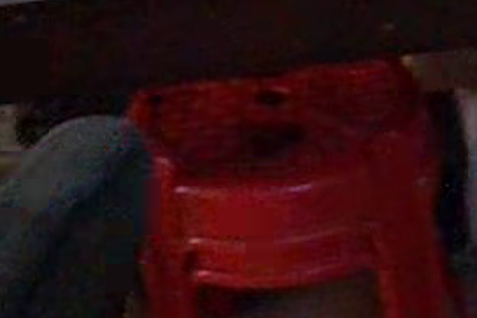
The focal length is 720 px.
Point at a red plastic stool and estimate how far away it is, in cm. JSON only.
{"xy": [297, 180], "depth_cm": 61.7}
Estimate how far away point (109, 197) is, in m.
0.083
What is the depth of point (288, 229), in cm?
62.4
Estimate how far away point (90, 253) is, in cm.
7.7
